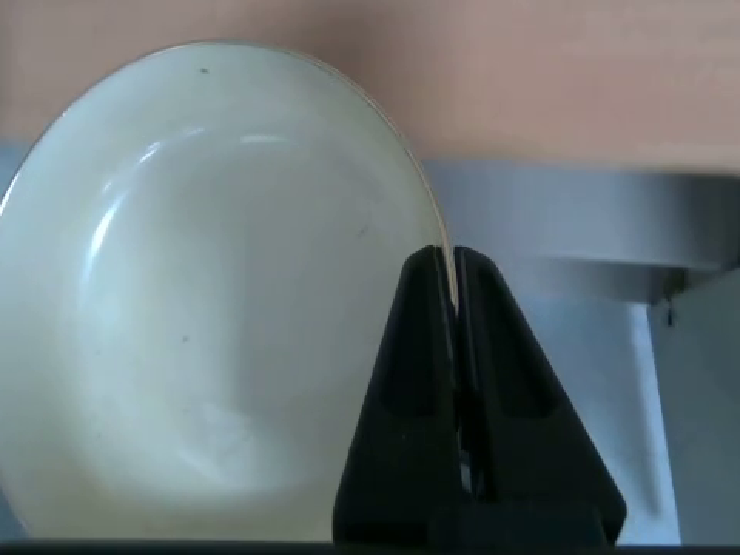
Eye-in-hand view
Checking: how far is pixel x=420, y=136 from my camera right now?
The depth is 20cm.

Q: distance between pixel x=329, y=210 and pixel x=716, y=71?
15cm or so.

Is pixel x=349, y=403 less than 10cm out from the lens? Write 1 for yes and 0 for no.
0

